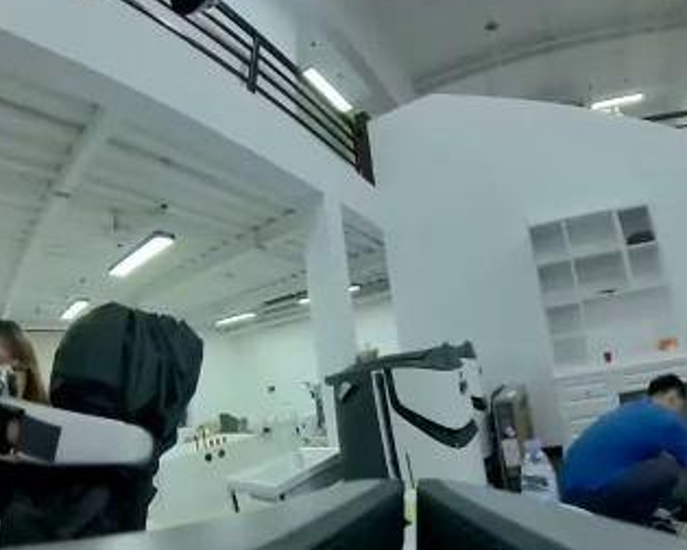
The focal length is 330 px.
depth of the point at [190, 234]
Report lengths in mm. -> Maybe 3467 millimeters.
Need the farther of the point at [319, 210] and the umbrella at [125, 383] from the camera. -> My answer is the point at [319, 210].
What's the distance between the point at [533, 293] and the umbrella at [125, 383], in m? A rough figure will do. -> The distance is about 2.74 meters.
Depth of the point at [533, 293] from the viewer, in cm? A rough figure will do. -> About 236 centimeters.
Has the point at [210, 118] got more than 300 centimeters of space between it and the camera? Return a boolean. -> False
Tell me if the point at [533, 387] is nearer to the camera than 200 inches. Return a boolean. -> True
